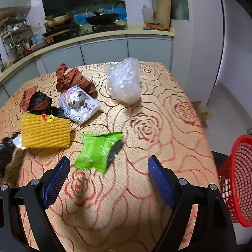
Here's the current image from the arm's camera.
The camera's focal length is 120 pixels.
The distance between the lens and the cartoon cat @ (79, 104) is 8.2 in.
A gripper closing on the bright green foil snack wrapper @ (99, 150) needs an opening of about 2.0 in.
